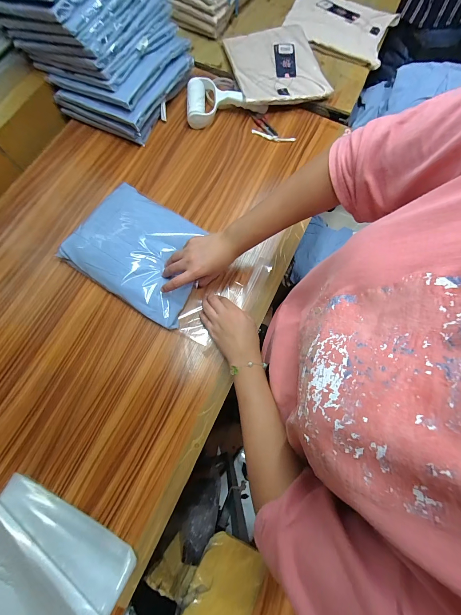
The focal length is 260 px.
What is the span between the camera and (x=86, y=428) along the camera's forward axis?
0.445 metres

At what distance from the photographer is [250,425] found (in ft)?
1.120

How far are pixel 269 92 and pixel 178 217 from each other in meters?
0.387

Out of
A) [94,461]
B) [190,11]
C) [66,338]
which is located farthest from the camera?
[190,11]

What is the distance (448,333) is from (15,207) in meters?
0.733

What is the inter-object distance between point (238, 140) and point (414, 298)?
615 millimetres

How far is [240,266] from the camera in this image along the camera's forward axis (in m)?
0.538

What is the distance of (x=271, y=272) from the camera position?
20.76 inches

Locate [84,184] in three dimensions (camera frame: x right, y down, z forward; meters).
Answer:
(-0.324, -0.272, 0.583)

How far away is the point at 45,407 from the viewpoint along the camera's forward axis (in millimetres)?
452

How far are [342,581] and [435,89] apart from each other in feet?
3.404

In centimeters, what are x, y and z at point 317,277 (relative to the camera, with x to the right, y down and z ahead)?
(10.5, -3.6, 31.7)

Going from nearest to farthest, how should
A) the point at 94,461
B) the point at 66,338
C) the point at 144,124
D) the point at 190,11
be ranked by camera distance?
1. the point at 94,461
2. the point at 66,338
3. the point at 144,124
4. the point at 190,11

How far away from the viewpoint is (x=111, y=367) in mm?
473

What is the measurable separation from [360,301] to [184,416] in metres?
0.353

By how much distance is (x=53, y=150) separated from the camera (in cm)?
60.7

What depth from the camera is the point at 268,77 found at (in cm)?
64.3

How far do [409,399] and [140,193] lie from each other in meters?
0.571

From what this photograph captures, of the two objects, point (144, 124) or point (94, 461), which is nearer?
point (94, 461)

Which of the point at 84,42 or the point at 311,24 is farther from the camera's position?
the point at 311,24

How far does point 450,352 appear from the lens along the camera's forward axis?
16.4 cm

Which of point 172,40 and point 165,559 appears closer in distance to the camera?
point 165,559

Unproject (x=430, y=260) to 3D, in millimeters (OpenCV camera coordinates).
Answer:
(138, -33, 182)
